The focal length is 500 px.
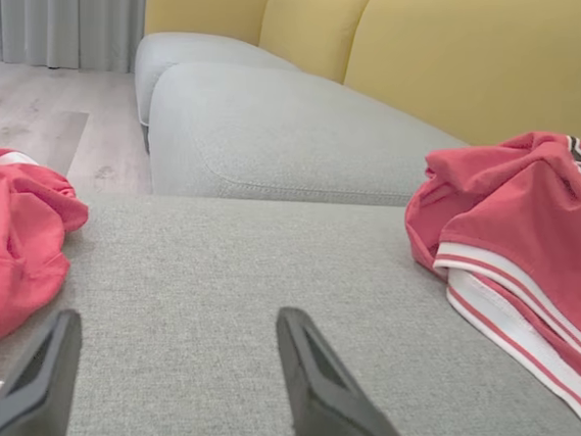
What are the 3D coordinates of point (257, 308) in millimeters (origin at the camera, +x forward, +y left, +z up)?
(286, 18, -52)

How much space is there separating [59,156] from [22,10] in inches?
86.85

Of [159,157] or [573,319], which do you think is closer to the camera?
[573,319]

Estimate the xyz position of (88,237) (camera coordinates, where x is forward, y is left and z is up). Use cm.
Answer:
(32.8, 13.8, -1.2)

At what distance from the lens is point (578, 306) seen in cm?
32.6

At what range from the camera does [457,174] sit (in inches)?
14.38

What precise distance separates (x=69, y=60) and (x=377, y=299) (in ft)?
12.001

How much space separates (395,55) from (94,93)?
5.953 ft

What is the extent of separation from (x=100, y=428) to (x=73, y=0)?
371.7 cm

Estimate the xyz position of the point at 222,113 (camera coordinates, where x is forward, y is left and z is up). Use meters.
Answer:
(0.918, 0.123, 0.185)

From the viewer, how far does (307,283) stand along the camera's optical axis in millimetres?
324

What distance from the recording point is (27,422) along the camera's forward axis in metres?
0.066

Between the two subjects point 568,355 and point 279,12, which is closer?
point 568,355

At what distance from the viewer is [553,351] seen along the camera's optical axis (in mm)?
295

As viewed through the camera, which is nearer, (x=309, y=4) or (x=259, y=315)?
(x=259, y=315)

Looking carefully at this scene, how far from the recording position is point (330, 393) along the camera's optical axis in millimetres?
82

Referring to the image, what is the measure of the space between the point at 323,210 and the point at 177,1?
2.567 m

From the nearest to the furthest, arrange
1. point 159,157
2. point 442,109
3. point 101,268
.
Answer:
point 101,268
point 159,157
point 442,109

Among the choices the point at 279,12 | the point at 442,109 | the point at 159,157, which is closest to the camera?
the point at 159,157

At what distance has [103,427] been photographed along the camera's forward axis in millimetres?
185

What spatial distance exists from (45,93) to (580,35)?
7.905ft

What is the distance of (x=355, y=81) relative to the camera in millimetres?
1698

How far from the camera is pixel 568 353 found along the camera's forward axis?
294 mm
